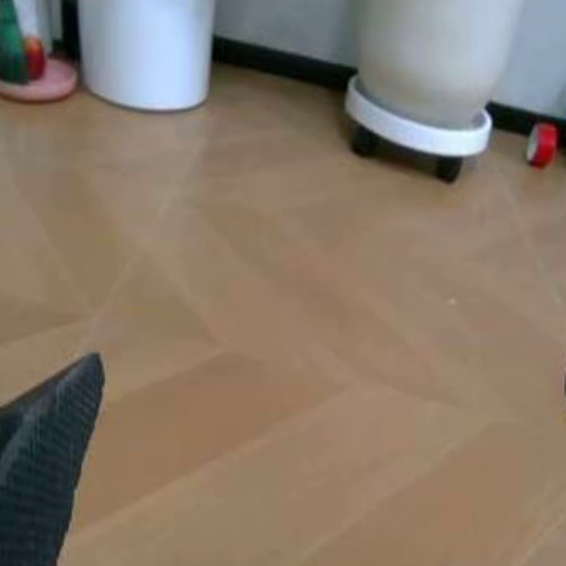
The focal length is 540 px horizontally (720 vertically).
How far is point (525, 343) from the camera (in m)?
0.952
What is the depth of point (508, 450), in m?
0.760
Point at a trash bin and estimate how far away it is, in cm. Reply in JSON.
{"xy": [145, 10], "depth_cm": 130.1}
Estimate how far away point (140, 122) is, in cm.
135.6
